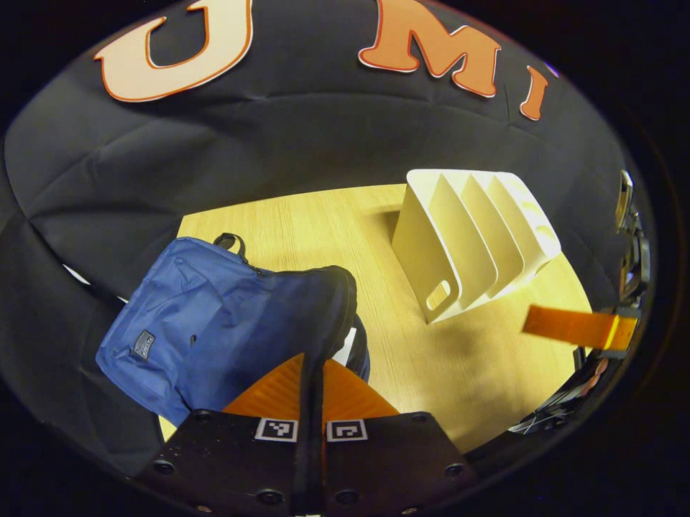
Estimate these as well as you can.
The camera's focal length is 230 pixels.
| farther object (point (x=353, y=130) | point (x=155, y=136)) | point (x=353, y=130) |
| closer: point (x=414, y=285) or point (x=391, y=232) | point (x=414, y=285) |
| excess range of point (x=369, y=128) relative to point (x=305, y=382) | 32 cm |
